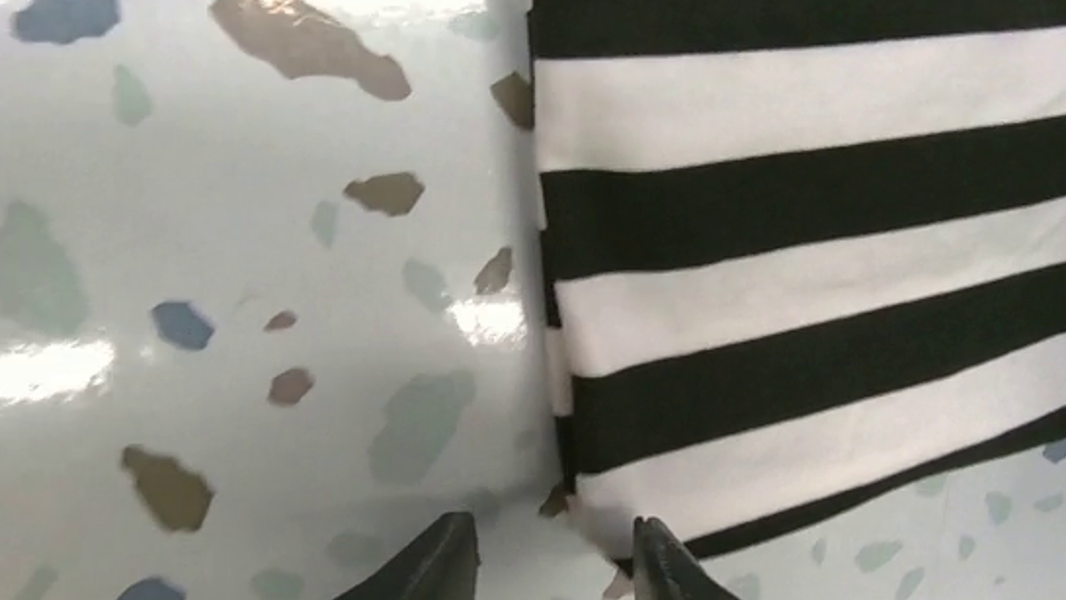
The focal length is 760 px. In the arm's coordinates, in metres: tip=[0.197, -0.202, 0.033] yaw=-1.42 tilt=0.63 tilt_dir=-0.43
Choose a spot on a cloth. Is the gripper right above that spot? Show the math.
Cloth: at (875, 182)
Spot straight below the gripper: (520, 486)
Error right in the picture ≈ 0.076 m
Error up in the picture ≈ 0.063 m
Picture right, in the arm's axes = (cos(yaw), sin(yaw)) = (cos(-1.42), sin(-1.42)) = (0.150, -0.989)
Picture up, in the arm's axes = (-sin(yaw), cos(yaw)) = (0.989, 0.150)
Move = error right × picture right + error up × picture up = 0.076 × (0.150, -0.989) + 0.063 × (0.989, 0.150) = (0.074, -0.066) m
New position = tip + move = (0.197, -0.202) + (0.074, -0.066) = (0.271, -0.268) m
Distance to move = √(0.074² + (-0.066)²) = 0.099 m
Lined up (within 0.02 m)? 0.099 ≥ 0.02, so no
